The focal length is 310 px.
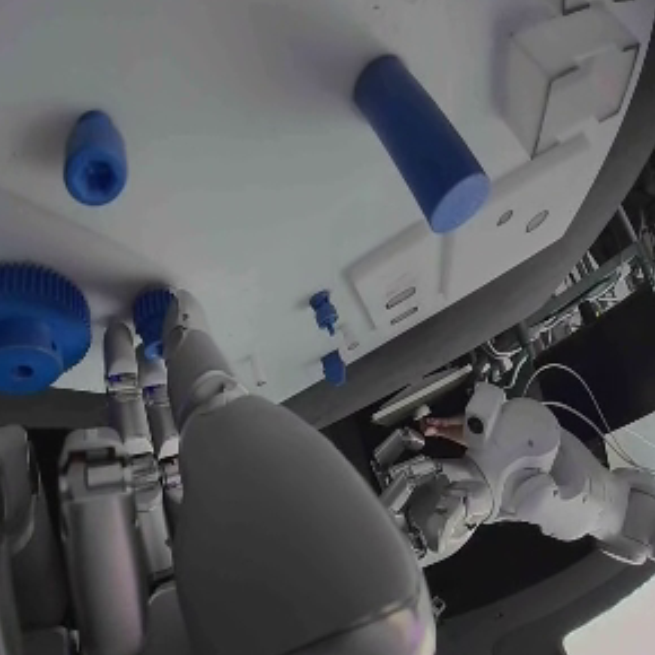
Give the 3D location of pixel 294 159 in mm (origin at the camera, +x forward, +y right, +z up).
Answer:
(91, -8, 42)

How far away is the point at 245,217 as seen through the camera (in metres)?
0.103

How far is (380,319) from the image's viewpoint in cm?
24.7

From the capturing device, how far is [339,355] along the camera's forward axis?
0.293 metres

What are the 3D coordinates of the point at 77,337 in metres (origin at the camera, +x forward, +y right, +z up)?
(0.094, -0.098, 0.001)

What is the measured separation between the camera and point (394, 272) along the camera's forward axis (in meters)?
0.190

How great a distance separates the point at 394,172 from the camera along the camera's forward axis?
0.126m

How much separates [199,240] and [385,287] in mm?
132

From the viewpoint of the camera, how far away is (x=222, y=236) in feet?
0.343

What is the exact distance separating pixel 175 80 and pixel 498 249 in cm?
25.1

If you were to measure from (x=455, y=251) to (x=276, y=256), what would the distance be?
0.129 meters

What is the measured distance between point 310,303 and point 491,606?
3597 millimetres

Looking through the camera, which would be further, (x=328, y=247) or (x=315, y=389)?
(x=315, y=389)

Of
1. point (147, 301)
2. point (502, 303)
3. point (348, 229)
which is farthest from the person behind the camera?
point (502, 303)

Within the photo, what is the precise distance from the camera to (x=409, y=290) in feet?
0.738

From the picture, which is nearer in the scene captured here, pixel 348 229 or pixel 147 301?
pixel 147 301

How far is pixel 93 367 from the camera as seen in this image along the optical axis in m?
0.134

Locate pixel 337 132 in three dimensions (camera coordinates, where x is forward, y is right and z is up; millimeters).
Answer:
(89, 5, 48)

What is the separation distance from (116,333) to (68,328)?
0.025 m

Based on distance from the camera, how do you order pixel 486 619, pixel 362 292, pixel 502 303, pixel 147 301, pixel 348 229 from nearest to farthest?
pixel 147 301, pixel 348 229, pixel 362 292, pixel 502 303, pixel 486 619

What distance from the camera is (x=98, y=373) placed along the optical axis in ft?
0.464
